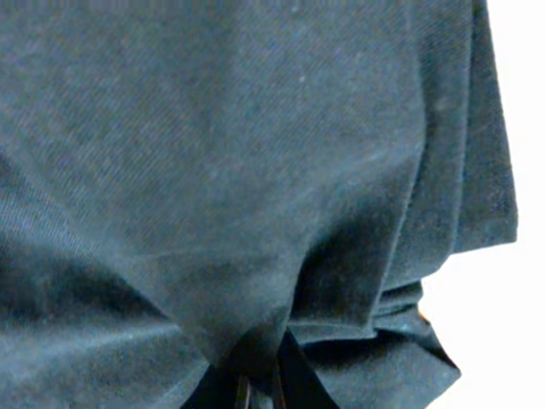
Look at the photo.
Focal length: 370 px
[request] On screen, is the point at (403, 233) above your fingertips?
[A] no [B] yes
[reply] [B]
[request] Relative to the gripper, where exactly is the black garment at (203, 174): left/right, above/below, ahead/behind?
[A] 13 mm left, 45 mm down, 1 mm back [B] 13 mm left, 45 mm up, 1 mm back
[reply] [B]
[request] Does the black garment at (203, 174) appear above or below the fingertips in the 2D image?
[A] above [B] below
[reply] [A]
